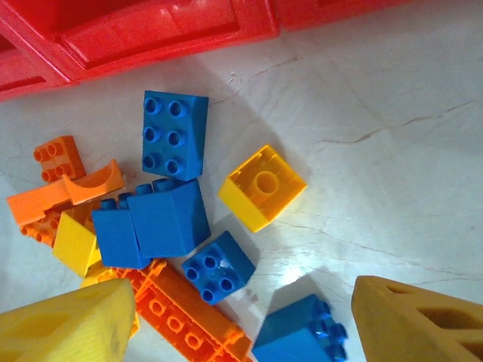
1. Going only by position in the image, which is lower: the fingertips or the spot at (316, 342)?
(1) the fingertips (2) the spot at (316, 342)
2
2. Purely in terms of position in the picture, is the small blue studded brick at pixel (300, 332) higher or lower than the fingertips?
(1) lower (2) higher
1
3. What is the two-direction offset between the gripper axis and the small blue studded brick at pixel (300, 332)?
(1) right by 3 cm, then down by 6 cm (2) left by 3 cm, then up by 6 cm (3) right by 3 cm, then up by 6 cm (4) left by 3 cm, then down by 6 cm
1
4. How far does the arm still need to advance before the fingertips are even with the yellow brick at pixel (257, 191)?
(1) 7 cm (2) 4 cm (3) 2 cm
1
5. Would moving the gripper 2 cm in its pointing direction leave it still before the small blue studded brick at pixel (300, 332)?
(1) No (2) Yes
2
